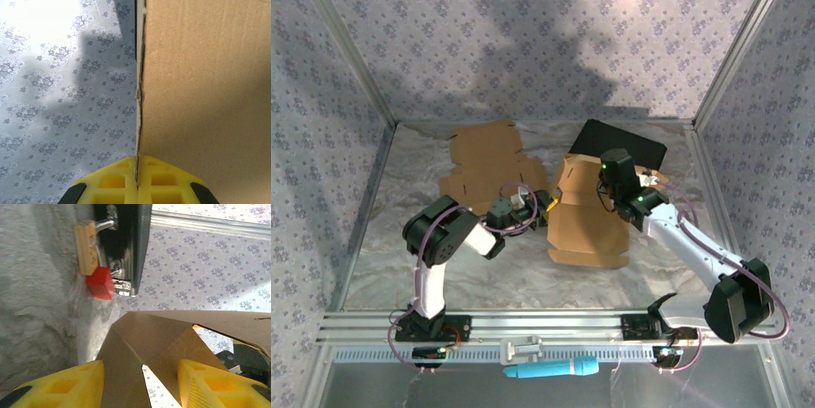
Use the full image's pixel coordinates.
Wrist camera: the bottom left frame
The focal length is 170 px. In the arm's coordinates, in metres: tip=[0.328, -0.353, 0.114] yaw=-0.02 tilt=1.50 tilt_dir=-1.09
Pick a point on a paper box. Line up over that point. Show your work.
Paper box: at (148, 340)
Where the gripper would land: (139, 368)
Gap right in the picture: about 0.014 m
Gap up in the picture: about -0.017 m (measured parallel to the ground, though from here the point appears above the landing spot)
Picture right, in the arm's axes = (cos(yaw), sin(yaw)) = (cos(-0.02), sin(-0.02)) = (1.000, -0.020)
Picture up, in the arm's axes = (-sin(yaw), cos(yaw)) = (0.020, 1.000)
Move = gap right * picture right + gap up * picture up = 0.014 * (1.000, -0.020) + (-0.017) * (0.020, 1.000) = (0.014, -0.017) m
Goal = tip + move = (0.328, -0.353) + (0.014, -0.017) = (0.342, -0.370) m
Distance to move = sqrt(0.014^2 + (-0.017)^2) = 0.022 m
Lined up before moving (within 0.02 m)? 0.022 >= 0.02, so no
